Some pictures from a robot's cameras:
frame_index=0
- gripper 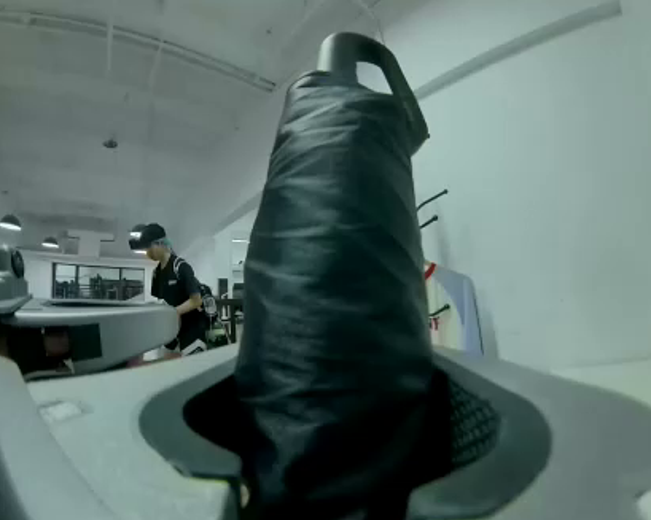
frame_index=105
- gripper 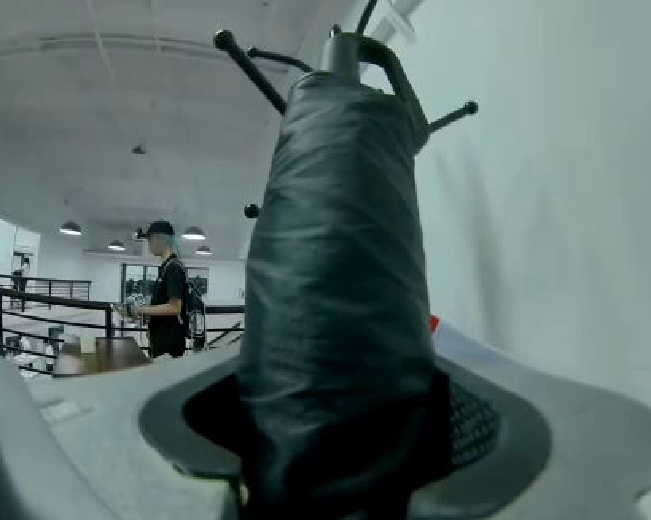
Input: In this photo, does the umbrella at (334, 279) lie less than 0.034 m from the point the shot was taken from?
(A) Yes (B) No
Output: B
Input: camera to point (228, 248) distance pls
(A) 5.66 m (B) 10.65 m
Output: A
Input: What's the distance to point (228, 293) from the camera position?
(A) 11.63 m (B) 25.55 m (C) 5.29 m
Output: C
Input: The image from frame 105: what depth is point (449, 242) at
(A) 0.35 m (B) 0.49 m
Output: B
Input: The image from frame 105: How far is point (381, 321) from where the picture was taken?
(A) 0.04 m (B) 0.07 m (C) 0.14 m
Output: B
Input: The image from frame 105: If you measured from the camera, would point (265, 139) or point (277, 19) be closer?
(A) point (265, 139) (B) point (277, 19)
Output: B
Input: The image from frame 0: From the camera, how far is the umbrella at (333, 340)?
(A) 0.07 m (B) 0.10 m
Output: A
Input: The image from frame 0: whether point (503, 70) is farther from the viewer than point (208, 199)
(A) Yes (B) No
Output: B
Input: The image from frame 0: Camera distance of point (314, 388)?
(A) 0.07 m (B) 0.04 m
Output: A
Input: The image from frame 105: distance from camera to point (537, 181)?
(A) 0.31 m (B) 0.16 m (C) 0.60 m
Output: A
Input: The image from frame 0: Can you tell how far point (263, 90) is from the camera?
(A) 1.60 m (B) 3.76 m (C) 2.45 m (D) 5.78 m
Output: C
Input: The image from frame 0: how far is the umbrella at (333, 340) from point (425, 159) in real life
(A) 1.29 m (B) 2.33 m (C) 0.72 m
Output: A
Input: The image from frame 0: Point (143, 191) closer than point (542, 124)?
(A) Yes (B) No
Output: B
